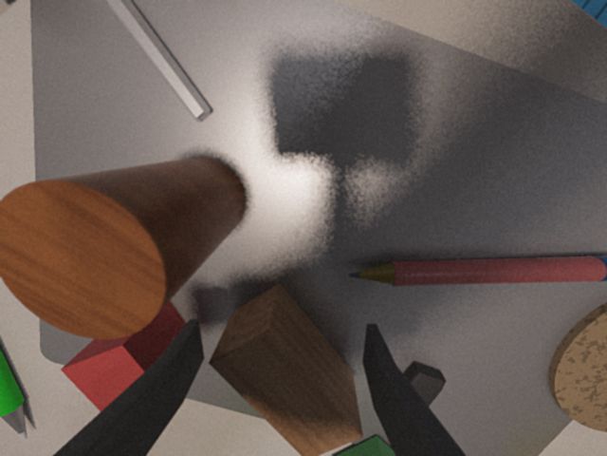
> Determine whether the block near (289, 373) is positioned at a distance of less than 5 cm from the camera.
Nope.
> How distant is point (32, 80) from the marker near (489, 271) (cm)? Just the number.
21
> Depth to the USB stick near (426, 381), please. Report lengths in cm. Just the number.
14
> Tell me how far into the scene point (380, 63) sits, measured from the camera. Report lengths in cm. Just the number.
10
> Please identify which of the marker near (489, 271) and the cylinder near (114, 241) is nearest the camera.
cylinder
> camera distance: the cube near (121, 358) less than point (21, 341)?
Yep.
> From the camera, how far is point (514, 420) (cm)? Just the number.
16
